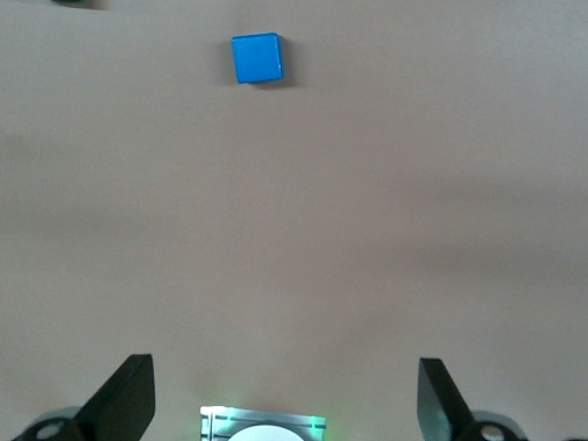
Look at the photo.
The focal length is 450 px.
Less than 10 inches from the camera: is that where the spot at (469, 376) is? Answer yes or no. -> no
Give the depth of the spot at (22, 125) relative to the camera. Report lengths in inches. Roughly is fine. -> 23 inches
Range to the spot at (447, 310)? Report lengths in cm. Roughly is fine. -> 64 centimetres
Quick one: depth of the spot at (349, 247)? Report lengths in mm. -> 611 millimetres
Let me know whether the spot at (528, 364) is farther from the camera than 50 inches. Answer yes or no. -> no
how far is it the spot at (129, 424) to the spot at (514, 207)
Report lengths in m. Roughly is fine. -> 0.56 metres
